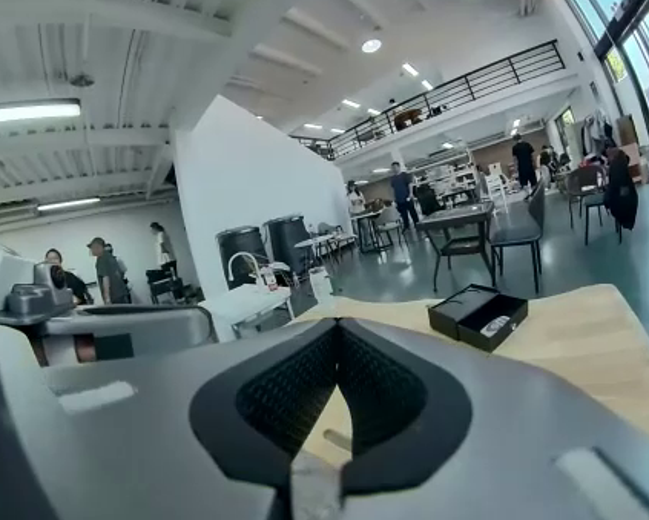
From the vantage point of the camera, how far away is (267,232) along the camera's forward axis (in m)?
3.681

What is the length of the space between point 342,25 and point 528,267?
22.885 feet

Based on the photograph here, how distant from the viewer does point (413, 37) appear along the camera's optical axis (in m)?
4.144

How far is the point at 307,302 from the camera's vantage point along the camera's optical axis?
8.806ft

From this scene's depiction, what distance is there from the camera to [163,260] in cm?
408.0

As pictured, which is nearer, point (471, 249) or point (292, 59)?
point (471, 249)

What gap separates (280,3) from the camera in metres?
0.882

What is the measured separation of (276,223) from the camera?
3501mm

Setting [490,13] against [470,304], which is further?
[490,13]

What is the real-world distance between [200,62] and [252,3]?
799mm

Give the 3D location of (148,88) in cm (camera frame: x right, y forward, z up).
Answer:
(-176.2, 156.5, 152.8)

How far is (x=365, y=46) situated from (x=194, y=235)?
225.40 inches

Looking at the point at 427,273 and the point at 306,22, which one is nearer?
the point at 427,273

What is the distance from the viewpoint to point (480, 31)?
10.329 ft

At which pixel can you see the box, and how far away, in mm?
(479, 316), 701 mm

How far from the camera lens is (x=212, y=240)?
9.060 ft

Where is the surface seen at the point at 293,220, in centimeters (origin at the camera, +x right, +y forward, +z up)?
(-47.9, 354.6, 60.4)

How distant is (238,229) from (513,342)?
9.854 ft
